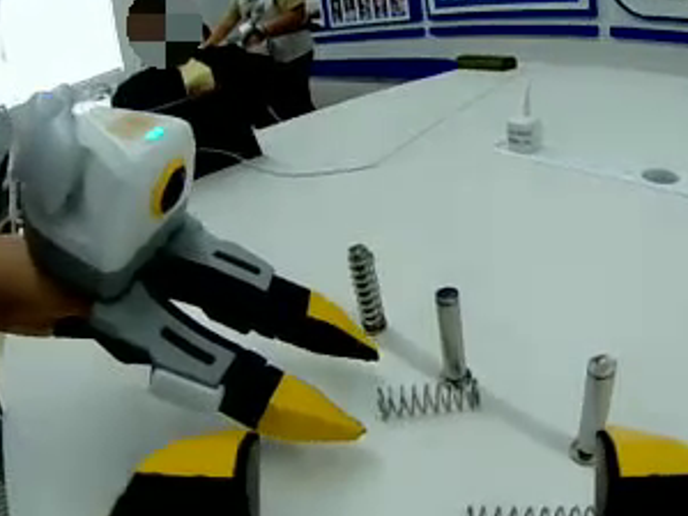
I want to know how far the spot at pixel (670, 468) is from the camera.
(A) 9 in
(B) 5 in
(C) 3 in
C
I want to know how far the spot at pixel (419, 169) is from the camera.
(A) 21 in
(B) 35 in
(C) 56 in
A
I want to know how far the spot at pixel (192, 450) is from the camera.
(A) 4 in
(B) 7 in
A
